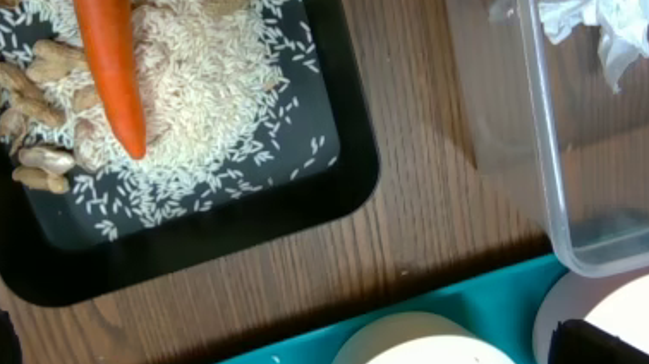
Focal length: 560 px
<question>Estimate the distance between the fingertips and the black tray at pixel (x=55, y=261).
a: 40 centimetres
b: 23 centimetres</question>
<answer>b</answer>
